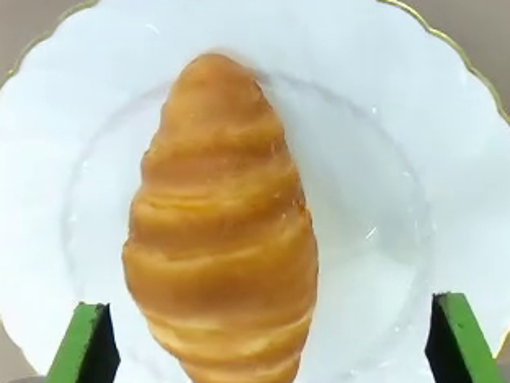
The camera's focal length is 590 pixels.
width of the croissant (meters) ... 0.065
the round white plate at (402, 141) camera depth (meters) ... 0.202
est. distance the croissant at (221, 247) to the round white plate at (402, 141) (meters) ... 0.073
